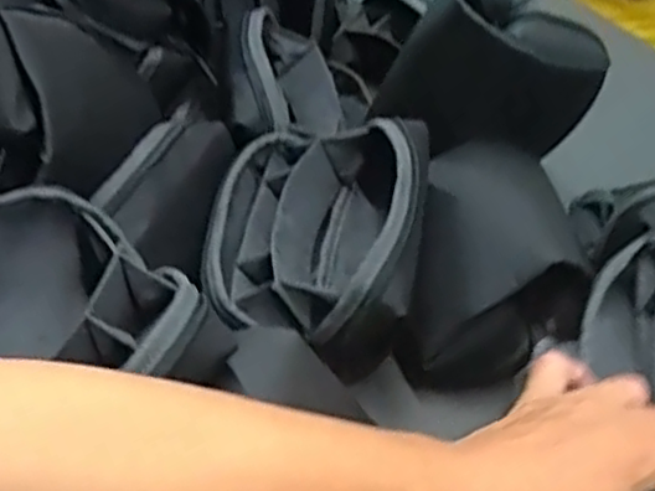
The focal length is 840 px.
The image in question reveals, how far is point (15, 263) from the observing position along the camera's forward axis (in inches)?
18.09

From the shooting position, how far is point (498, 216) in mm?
543

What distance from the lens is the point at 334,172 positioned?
0.604m

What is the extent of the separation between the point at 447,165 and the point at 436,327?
0.439 feet

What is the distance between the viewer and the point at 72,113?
1.636 ft

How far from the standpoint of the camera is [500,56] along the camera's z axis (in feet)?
1.980

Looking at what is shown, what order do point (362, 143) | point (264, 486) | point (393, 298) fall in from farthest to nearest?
point (362, 143) > point (393, 298) > point (264, 486)

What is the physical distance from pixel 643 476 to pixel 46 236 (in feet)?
1.061

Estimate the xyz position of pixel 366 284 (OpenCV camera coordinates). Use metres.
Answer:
(0.023, 0.023, 0.486)

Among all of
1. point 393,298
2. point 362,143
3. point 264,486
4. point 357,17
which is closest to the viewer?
point 264,486

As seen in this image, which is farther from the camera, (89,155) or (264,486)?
(89,155)

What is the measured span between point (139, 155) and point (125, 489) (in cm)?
33.4

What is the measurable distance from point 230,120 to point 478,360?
0.832 ft

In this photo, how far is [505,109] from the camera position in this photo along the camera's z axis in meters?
0.639

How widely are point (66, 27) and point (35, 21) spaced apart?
3.5cm

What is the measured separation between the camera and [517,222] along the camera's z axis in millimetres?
530

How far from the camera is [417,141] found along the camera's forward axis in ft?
1.911

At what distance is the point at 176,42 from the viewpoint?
63.1cm

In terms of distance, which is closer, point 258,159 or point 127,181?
point 127,181

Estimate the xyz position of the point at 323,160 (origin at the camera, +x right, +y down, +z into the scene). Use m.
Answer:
(-0.003, -0.060, 0.594)

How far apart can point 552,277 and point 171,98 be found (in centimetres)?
32.5

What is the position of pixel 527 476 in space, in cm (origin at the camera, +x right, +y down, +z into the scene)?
(7.7, 8.9, 32.3)

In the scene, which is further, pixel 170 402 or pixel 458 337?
pixel 458 337
